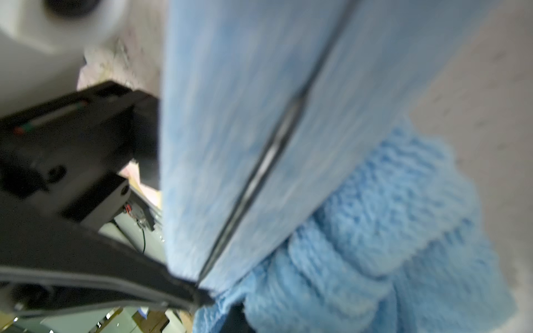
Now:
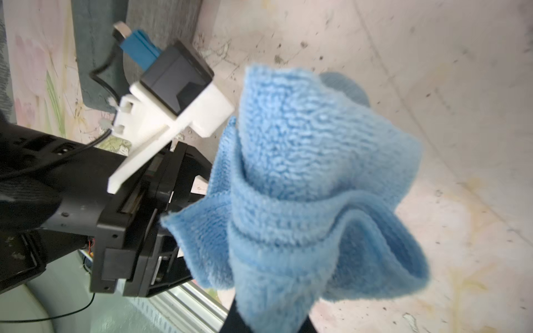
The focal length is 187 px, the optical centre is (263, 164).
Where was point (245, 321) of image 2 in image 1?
moved
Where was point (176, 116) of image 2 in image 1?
moved
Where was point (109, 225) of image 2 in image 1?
moved
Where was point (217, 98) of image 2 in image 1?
moved
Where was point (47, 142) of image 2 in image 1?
moved
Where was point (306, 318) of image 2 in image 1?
moved
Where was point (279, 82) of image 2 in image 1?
moved
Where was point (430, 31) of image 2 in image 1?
out of view
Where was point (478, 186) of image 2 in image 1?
out of view
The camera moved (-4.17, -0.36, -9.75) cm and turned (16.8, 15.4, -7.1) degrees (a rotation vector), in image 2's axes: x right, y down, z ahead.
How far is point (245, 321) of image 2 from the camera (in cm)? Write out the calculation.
Match in image 1: it moved, so can't triangulate
Depth by eye ≈ 6.2 cm
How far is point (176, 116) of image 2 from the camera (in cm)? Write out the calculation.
Match in image 1: it moved, so can't triangulate
Depth by eye ≈ 10.9 cm
